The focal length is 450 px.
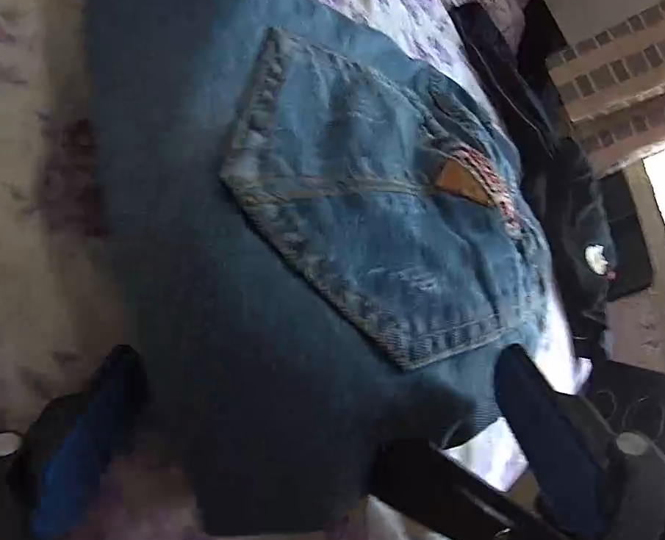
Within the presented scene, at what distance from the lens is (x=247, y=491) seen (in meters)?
0.096

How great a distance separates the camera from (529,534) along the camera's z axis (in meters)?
0.095

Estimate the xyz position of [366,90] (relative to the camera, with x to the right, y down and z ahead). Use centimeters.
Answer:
(1.1, -5.9, 14.0)

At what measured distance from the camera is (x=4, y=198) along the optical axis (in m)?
0.087

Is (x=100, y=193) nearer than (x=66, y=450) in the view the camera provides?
No

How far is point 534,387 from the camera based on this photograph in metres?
0.094

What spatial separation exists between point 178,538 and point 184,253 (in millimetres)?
81

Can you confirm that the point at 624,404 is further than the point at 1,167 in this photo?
Yes

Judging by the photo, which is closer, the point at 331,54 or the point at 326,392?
the point at 326,392

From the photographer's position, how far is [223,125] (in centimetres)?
10.3

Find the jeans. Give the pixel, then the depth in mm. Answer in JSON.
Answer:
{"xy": [293, 200], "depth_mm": 106}

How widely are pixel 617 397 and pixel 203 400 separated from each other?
0.186 metres

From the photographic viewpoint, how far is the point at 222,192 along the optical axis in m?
0.098

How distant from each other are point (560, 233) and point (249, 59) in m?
0.561

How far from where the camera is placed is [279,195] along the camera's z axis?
104 millimetres

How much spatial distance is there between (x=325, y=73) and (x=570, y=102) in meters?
0.874

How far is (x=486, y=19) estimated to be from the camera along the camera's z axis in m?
0.594

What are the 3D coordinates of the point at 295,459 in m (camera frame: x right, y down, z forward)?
(-0.008, 0.043, 0.097)
